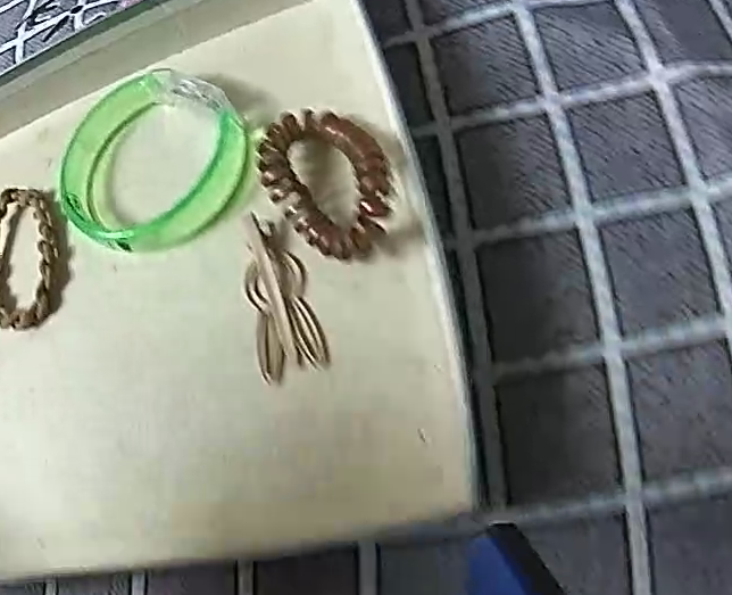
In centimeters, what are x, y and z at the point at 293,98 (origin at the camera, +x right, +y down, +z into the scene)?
(-2.5, -7.4, 25.3)

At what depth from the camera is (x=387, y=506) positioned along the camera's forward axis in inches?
7.78

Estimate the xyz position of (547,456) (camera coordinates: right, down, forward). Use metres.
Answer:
(0.053, 0.044, 0.191)

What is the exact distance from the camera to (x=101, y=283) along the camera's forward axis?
248mm

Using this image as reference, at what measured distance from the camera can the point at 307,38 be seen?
263 mm

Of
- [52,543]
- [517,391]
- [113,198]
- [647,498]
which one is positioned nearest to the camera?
[647,498]

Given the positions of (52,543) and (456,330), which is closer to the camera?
(456,330)

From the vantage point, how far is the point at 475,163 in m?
0.227

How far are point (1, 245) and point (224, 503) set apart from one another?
0.156 meters

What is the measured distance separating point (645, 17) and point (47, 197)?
0.249 meters

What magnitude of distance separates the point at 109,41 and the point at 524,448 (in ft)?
0.733

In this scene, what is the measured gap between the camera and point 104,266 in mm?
250

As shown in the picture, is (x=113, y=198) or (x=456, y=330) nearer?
(x=456, y=330)

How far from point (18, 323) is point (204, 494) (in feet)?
0.349

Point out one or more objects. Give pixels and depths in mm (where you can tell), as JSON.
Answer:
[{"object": "cream tray", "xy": [129, 471], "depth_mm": 221}, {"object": "beaded bracelet", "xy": [18, 258]}, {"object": "brown coil tie", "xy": [329, 184]}, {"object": "tan hairpin", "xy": [285, 314], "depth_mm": 223}, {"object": "clear bangle", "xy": [188, 92]}, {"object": "green bangle", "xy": [154, 172]}]

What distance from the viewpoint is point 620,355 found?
0.195m

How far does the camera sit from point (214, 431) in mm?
218

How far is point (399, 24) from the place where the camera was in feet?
0.833
